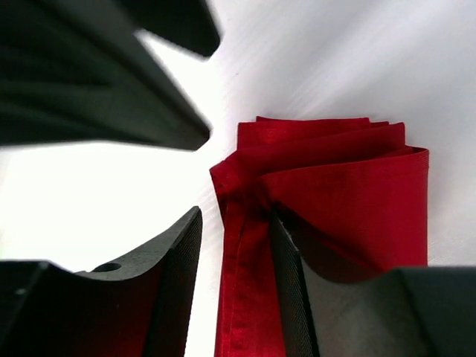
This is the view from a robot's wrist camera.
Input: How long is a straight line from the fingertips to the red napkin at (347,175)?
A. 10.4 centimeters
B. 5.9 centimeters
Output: B.
